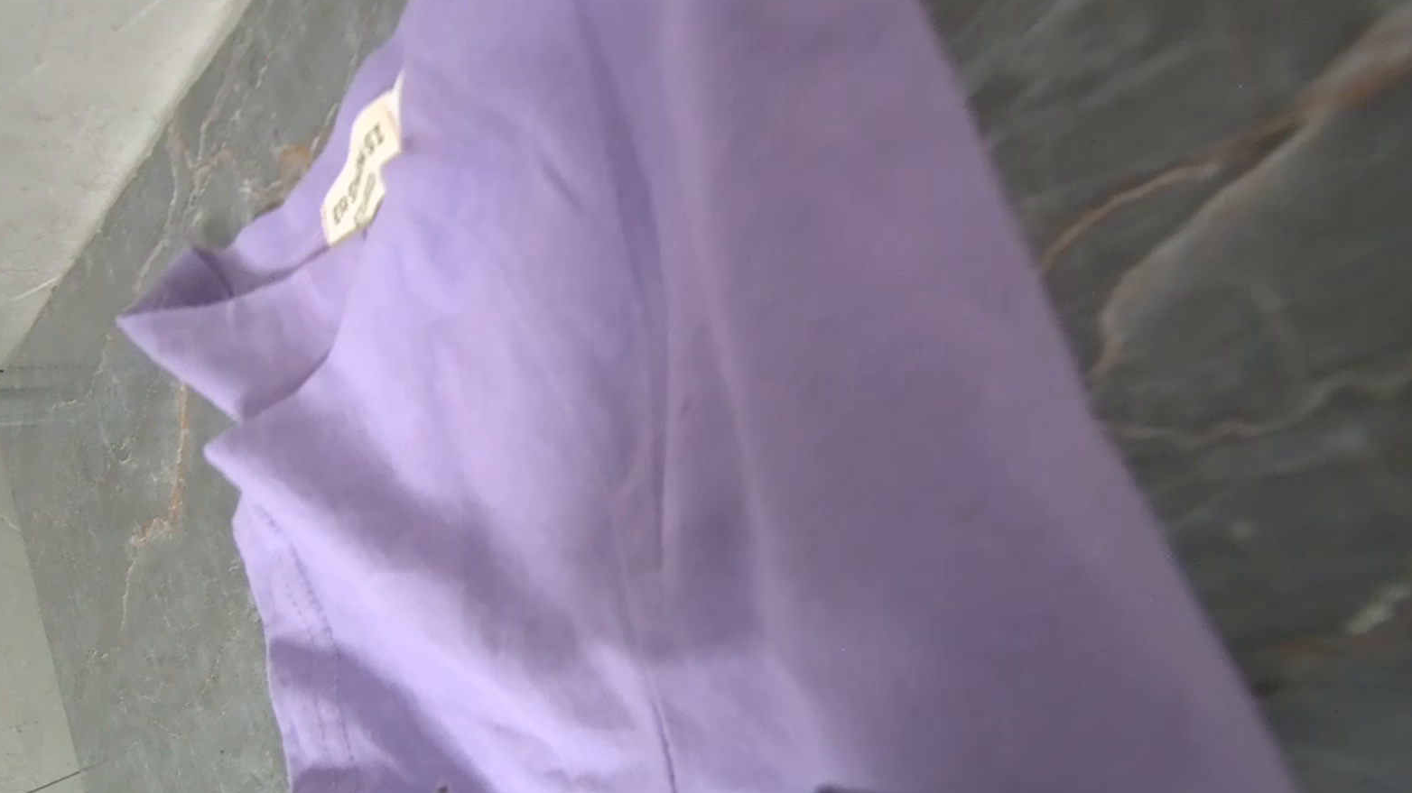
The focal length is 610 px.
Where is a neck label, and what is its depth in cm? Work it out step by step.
Position in the image: (361, 173)
Opposite edges: (335, 246), (401, 76)
Apparent span = sqrt((401 - 335)^2 + (246 - 76)^2) = 182 px
True span ≈ 3.9 cm
Depth = focal length * true span / apparent span = 610 * 3.9 / 182 = 13.1 cm
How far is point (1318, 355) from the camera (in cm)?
6.0
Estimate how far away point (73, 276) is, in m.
0.261
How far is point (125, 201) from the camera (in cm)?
21.5
